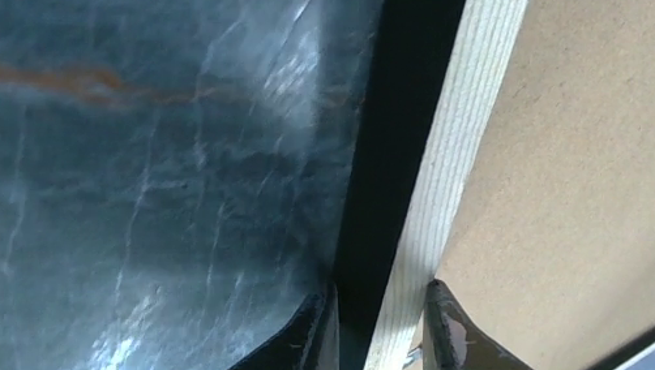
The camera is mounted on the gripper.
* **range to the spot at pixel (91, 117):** 9.1 centimetres.
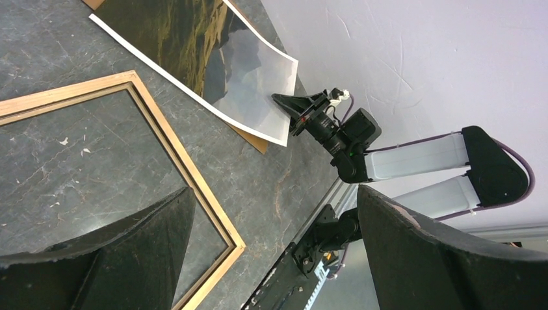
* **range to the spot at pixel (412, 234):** 8.6 centimetres.
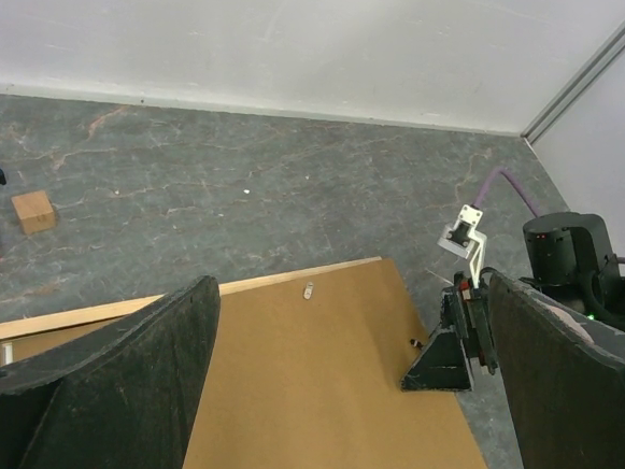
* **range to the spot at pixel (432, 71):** 77.5 centimetres.
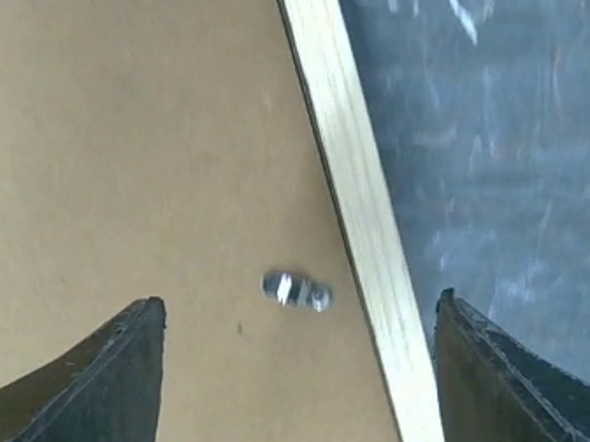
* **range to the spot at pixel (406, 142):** 23.8 centimetres.
